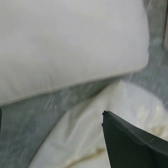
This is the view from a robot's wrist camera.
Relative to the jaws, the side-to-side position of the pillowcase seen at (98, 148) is 8.1 centimeters right.
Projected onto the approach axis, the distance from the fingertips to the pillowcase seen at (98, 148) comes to 6.5 centimeters.
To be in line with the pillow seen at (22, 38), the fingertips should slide 4.0 centimeters left.
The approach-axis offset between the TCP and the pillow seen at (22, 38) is 11.2 centimeters.
